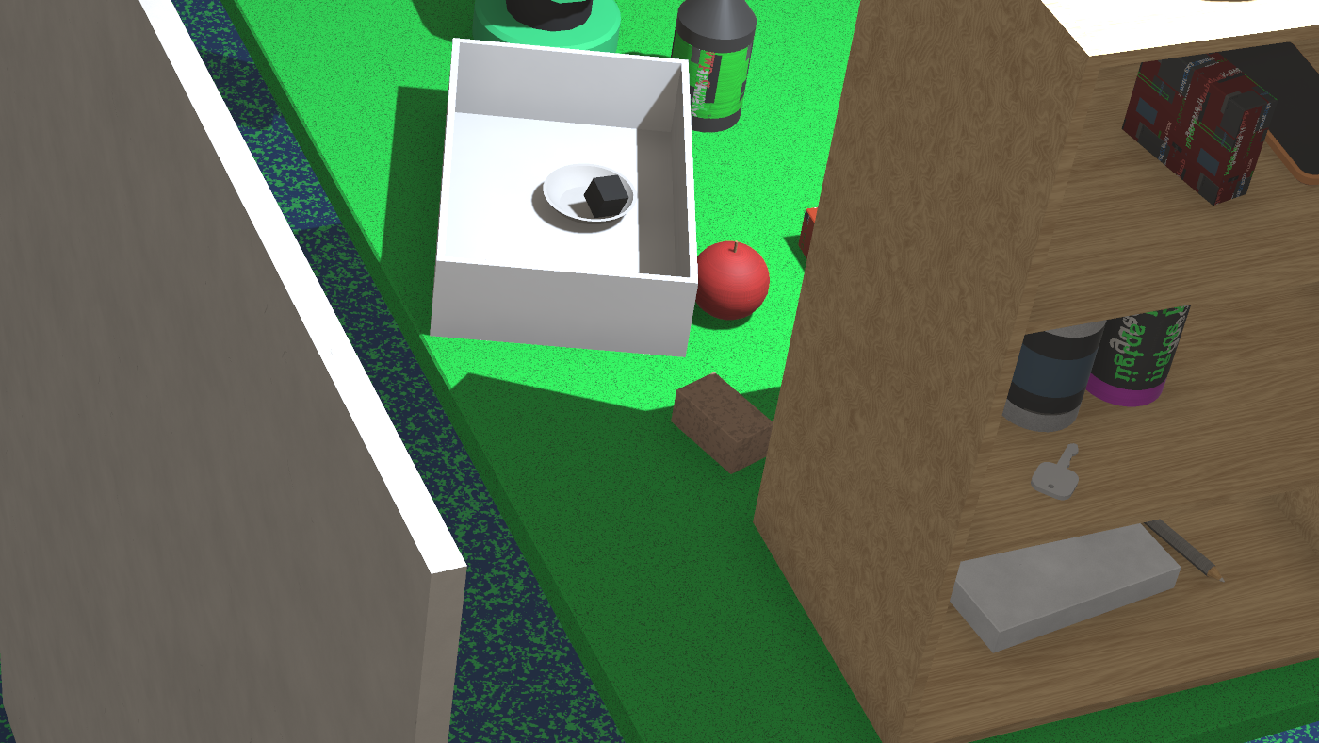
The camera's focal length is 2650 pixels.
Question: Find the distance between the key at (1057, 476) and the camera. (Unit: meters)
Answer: 1.72

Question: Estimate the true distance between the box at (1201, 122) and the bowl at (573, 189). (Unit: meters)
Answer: 0.70

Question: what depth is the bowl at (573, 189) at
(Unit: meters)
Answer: 2.21

